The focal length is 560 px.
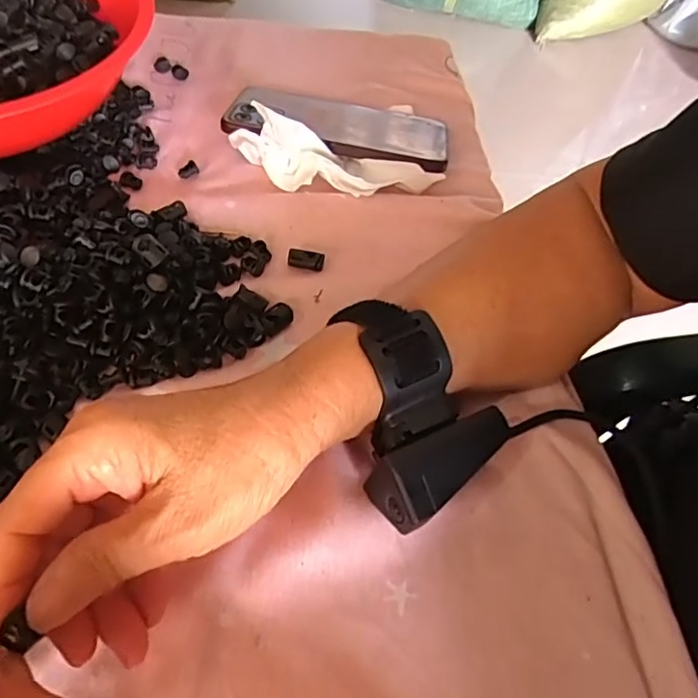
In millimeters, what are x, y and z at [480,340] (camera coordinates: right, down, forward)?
(63, -5, 276)

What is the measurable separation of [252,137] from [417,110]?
149 mm

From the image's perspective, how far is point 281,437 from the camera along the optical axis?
0.215 m

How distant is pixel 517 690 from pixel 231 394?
0.553ft

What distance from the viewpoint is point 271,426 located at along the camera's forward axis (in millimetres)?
214

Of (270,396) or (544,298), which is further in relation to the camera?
(544,298)

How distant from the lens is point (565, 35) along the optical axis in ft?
4.907

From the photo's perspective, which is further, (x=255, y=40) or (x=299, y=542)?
(x=255, y=40)

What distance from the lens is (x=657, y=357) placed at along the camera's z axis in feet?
1.207

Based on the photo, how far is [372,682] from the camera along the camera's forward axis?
0.795ft

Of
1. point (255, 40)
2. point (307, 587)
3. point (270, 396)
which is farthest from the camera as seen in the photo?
point (255, 40)

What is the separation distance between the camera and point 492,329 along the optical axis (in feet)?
0.906

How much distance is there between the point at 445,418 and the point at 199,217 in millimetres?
201

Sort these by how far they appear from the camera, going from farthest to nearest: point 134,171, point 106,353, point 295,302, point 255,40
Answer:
point 255,40 > point 134,171 > point 295,302 > point 106,353

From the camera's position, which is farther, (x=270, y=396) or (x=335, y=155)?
(x=335, y=155)

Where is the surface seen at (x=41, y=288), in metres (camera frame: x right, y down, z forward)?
(-0.157, -0.031, 0.271)

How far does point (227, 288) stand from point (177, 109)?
181 mm

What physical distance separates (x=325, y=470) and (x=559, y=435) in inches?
5.01

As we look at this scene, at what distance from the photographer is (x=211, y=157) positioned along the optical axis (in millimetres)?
378

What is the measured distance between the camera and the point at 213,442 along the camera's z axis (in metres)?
0.205

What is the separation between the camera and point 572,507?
28.9 centimetres

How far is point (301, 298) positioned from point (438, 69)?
0.281 m

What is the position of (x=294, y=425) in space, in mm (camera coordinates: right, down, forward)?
(-22, 29, 220)
